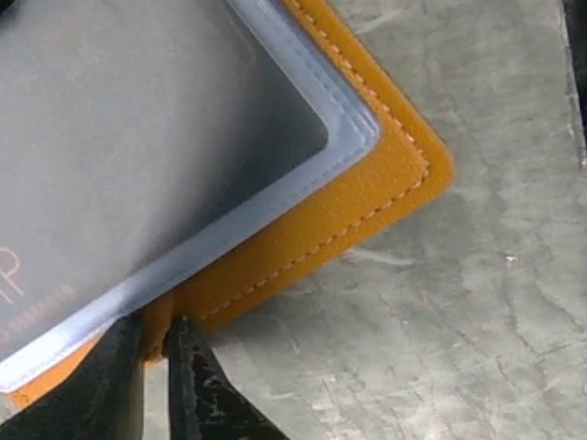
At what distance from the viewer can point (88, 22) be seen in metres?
0.11

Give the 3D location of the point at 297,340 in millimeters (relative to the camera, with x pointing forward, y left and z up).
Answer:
(148, 0, -23)

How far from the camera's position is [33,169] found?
0.13 meters

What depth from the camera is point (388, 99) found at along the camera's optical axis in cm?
12.0

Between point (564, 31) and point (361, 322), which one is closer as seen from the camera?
point (564, 31)

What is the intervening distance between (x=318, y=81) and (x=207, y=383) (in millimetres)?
46

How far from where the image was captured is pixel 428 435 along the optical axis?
155 mm

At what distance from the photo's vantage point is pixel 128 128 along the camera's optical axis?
0.12 metres

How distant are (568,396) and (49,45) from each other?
10.9cm

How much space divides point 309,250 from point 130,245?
0.101ft

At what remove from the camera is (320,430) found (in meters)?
0.16

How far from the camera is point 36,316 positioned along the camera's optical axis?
0.463ft

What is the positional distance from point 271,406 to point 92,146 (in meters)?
0.07

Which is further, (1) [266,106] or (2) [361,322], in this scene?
(2) [361,322]

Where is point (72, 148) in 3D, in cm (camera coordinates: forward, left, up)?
(12.3, 3.6, 1.2)

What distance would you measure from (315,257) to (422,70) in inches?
1.40

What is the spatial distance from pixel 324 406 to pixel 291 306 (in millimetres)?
24

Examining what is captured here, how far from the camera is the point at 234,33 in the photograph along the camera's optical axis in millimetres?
113

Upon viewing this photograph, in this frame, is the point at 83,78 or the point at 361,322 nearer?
the point at 83,78

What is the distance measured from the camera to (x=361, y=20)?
4.69 inches

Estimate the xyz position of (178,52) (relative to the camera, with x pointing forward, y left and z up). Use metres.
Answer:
(0.115, 0.017, 0.025)
